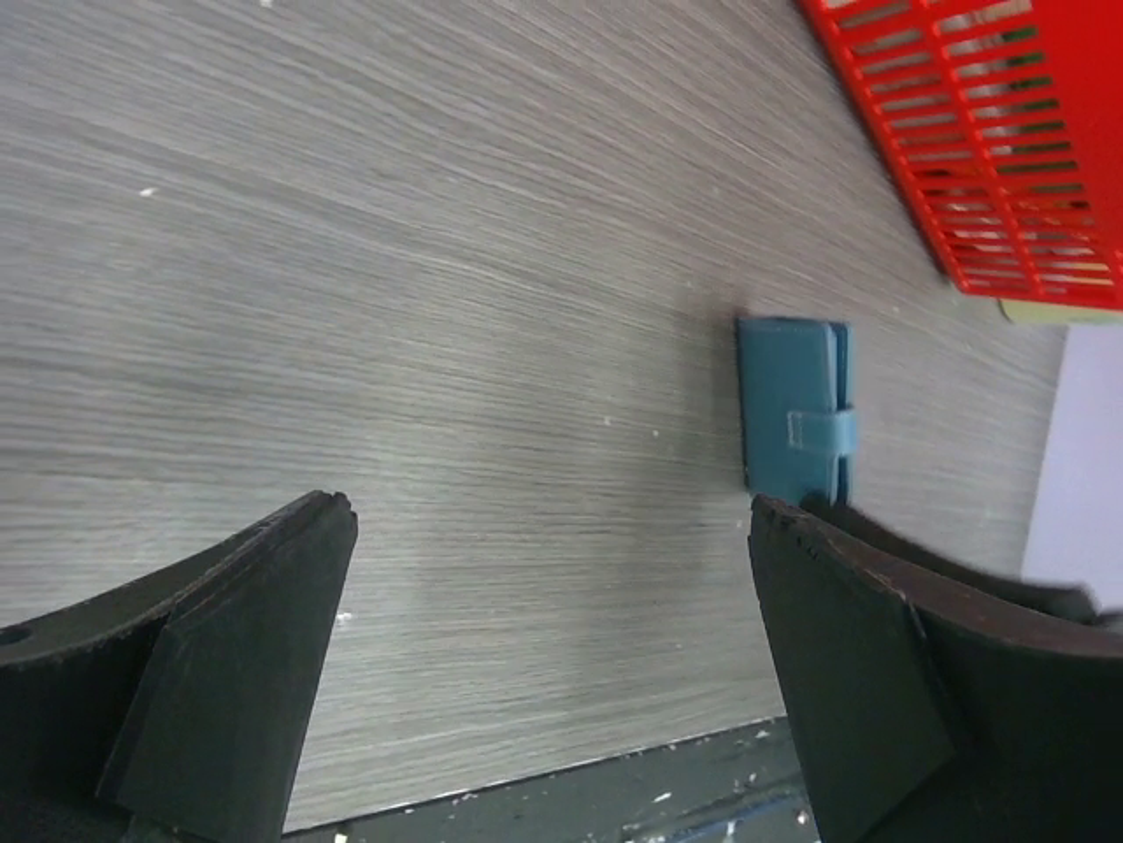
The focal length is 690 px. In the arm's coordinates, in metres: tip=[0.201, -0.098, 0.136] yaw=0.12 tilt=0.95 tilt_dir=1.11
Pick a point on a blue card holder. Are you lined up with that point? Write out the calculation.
Blue card holder: pixel (793, 360)
Spot straight below the gripper: (336, 439)
Gap right in the image ~ 0.214 m
Gap up in the image ~ 0.025 m
Image right, in the arm's axes = (cos(yaw), sin(yaw)) = (cos(0.12), sin(0.12)) = (0.993, 0.120)
Image up, in the arm's axes = (-sin(yaw), cos(yaw)) = (-0.120, 0.993)
Move = gap right * image right + gap up * image up = 0.214 * (0.993, 0.120) + 0.025 * (-0.120, 0.993) = (0.210, 0.051) m
New position = tip + move = (0.201, -0.098) + (0.210, 0.051) = (0.411, -0.047) m
Distance to move = sqrt(0.210**2 + 0.051**2) = 0.216 m
Lined up (within 0.02 m)? 0.216 >= 0.02, so no
